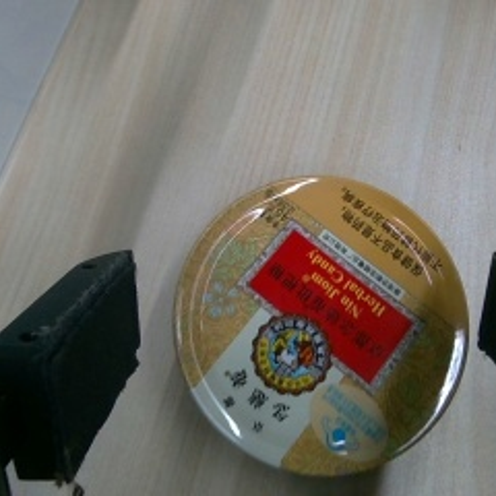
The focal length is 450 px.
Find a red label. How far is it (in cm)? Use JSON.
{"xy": [302, 282], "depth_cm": 10.8}
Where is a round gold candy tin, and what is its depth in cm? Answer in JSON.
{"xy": [321, 311], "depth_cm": 10.7}
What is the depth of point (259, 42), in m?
0.15
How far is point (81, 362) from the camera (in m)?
0.07
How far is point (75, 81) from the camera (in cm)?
14.4
